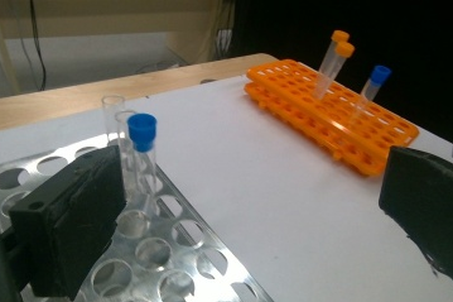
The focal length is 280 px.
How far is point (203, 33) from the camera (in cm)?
182.4
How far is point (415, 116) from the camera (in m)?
0.971
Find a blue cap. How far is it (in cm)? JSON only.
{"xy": [141, 121], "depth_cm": 15.6}
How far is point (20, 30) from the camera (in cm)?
121.2
